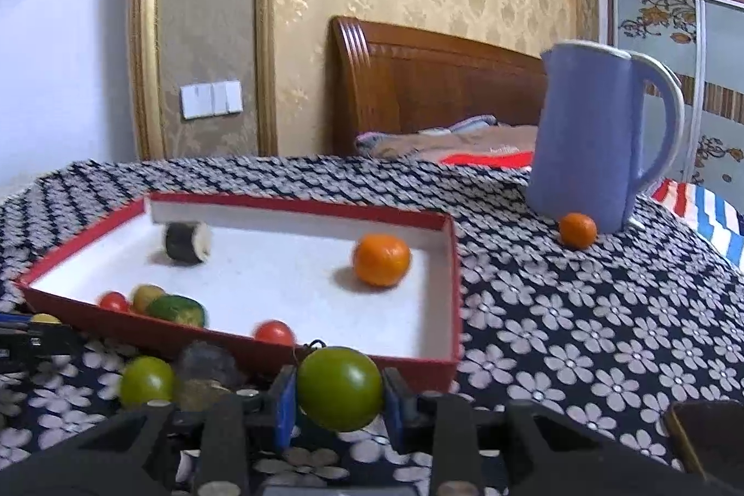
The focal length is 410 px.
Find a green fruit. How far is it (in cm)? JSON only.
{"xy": [339, 387], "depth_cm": 12.6}
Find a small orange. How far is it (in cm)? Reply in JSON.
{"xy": [382, 257], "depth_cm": 29.2}
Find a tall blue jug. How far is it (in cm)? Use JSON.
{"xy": [588, 168], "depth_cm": 41.2}
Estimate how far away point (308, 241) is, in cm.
37.2
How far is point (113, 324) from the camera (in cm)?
23.5
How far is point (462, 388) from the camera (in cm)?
21.7
